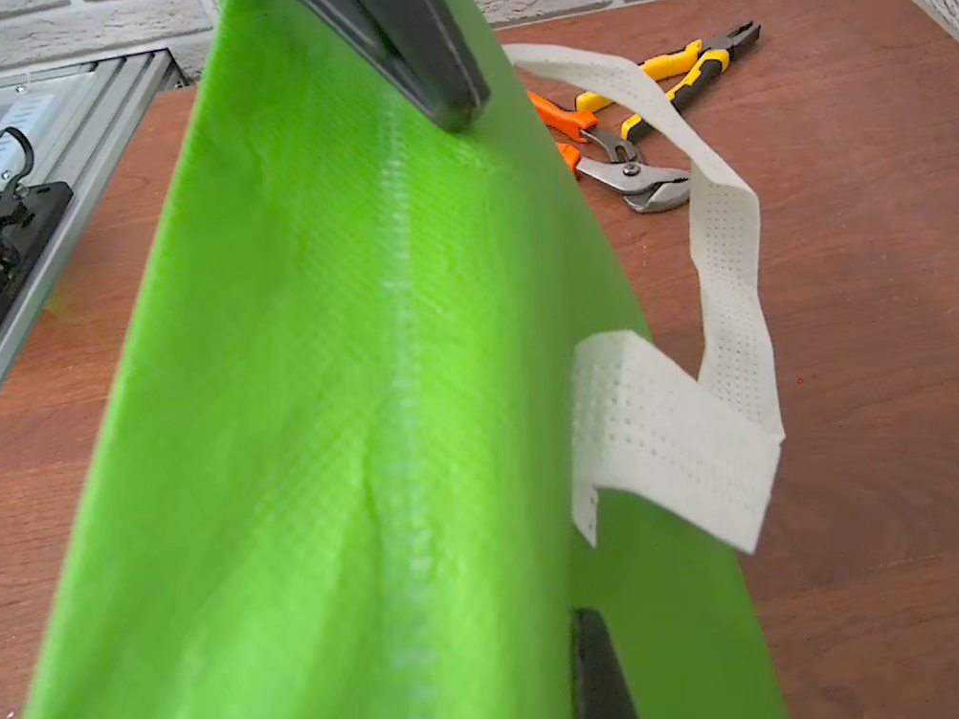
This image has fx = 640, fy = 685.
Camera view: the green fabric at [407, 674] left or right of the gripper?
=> left
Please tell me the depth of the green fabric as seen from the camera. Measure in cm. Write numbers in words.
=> seven centimetres
